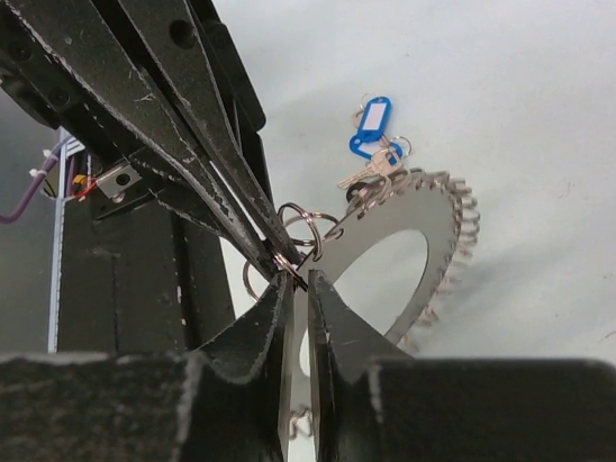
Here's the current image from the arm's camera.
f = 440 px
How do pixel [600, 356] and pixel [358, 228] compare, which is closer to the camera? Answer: It's pixel [358, 228].
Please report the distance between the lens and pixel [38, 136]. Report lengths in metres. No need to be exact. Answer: About 0.54 m from the camera.
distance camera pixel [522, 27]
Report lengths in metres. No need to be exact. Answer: Roughly 0.38 m.
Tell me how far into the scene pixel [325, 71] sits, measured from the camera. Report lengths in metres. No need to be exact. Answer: About 0.43 m from the camera.
